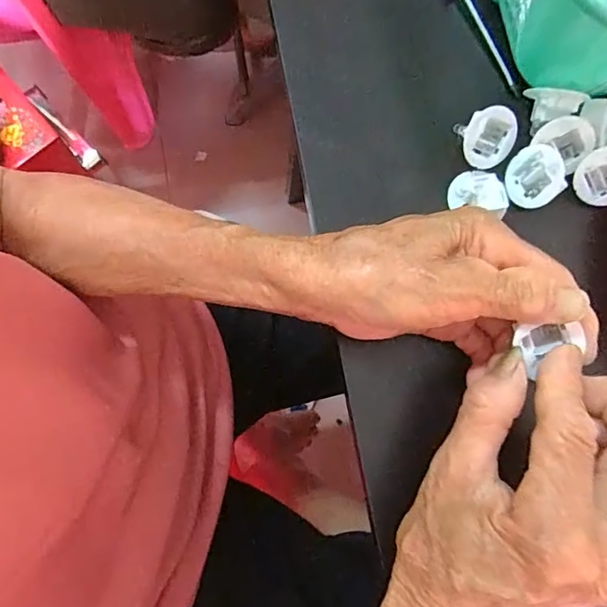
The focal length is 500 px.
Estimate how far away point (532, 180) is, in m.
0.26
